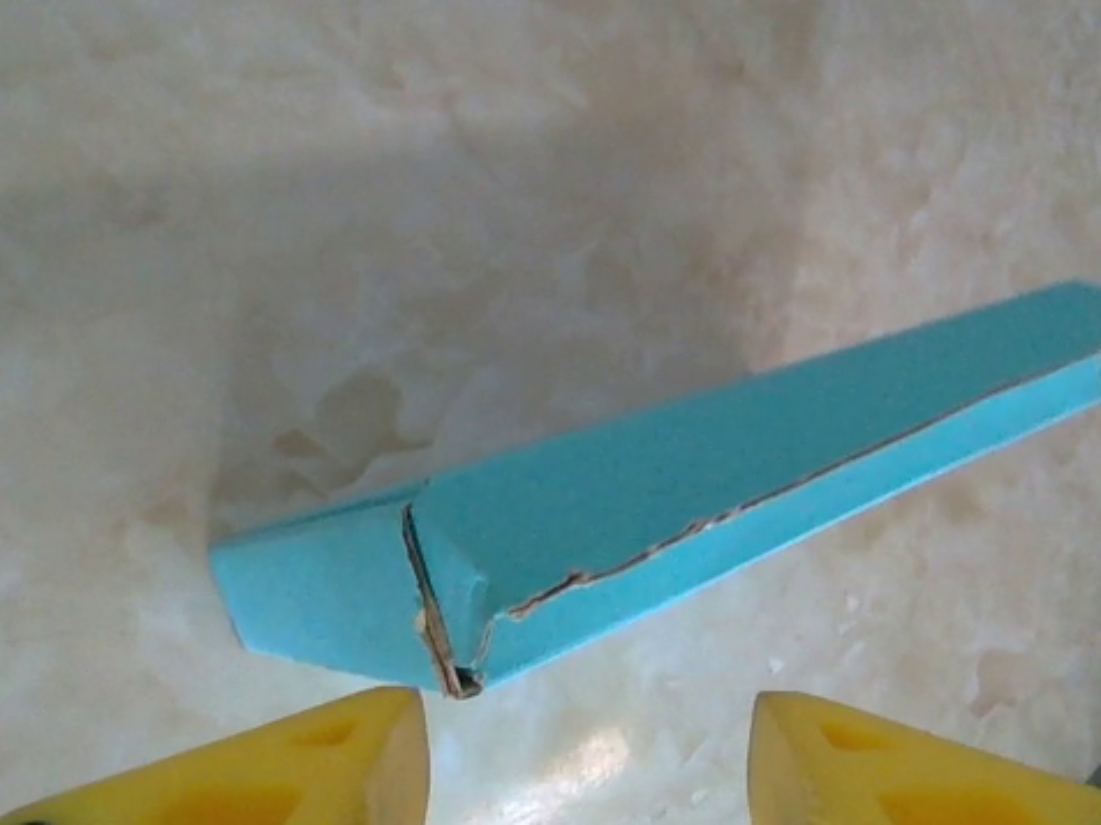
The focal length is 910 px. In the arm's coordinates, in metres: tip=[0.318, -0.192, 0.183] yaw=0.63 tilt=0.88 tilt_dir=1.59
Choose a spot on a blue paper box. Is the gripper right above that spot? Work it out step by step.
Blue paper box: pixel (461, 578)
Spot straight below the gripper: (210, 659)
Gap right in the image ≈ 0.001 m
Gap up in the image ≈ 0.017 m
Image right, in the arm's axes = (cos(yaw), sin(yaw)) = (cos(0.63), sin(0.63)) = (0.808, 0.589)
Image up, in the arm's axes = (-sin(yaw), cos(yaw)) = (-0.589, 0.808)
Move = gap right × image right + gap up × image up = 0.001 × (0.808, 0.589) + 0.017 × (-0.589, 0.808) = (-0.009, 0.014) m
New position = tip + move = (0.318, -0.192) + (-0.009, 0.014) = (0.309, -0.178) m
Length of the move = √((-0.009)² + 0.014²) = 0.017 m
Lined up (within 0.02 m)? 0.017 < 0.02, so yes
